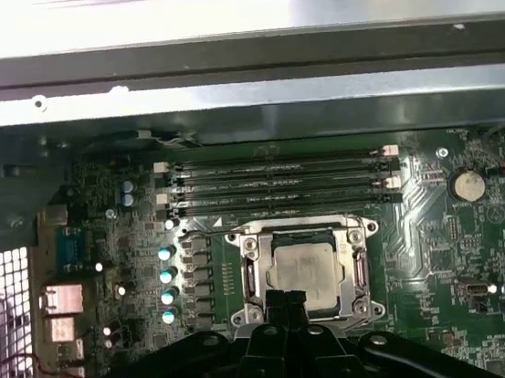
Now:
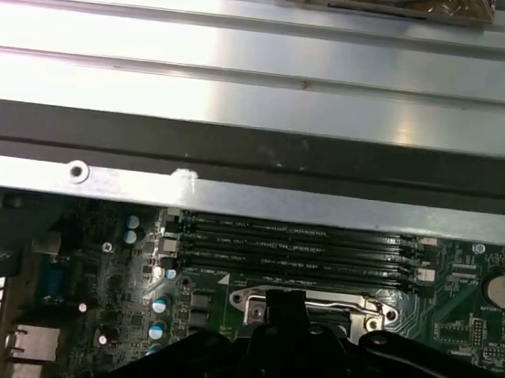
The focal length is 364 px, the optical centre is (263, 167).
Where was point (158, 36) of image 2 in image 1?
[119, 20]
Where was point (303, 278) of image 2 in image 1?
[287, 208]
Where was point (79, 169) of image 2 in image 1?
[40, 102]
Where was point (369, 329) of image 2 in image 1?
[352, 242]
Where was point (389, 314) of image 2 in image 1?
[370, 226]
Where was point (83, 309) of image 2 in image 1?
[100, 268]
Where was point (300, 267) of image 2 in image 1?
[283, 199]
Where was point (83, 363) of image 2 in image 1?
[111, 315]
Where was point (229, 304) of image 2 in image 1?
[226, 242]
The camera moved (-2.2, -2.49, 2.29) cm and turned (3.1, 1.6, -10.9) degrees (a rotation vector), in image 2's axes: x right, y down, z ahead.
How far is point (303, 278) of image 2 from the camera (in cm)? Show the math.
Same point in image 1: (287, 208)
Lens distortion: small
Corrected for the turn = (287, 208) rotated by (-3.1, -1.6, 10.9) degrees = (267, 231)
Shift in y = 231 - 278 = -47 px
Pixels from centre = 231 - 167 = 64 px
Depth = (focal length * move down - pixels from centre * move ahead) / shift = (364 * (-2.49) - 64 * 2.29) / (-47) = (-906.36 - 146.56) / (-47) = -1052.92 / (-47) = 22.4 cm
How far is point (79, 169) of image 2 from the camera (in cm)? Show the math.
Same point in image 1: (40, 102)
Lens distortion: small
Corrected for the turn = (40, 102) rotated by (-3.1, -1.6, 10.9) degrees = (43, 79)
Shift in y = 79 - 169 = -90 px
Pixels from centre = 79 - 167 = -88 px
Depth = (focal length * move down - pixels from centre * move ahead) / shift = (364 * (-2.49) - (-88) * 2.29) / (-90) = (-906.36 - (-201.52)) / (-90) = -704.84 / (-90) = 7.8 cm
